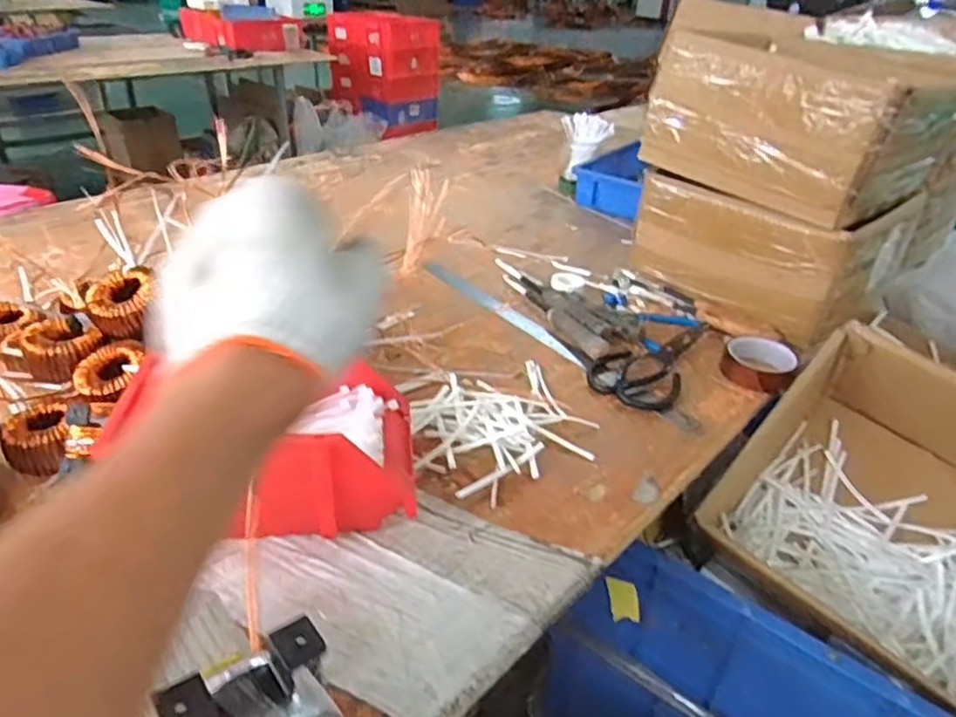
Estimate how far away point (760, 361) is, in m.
0.829
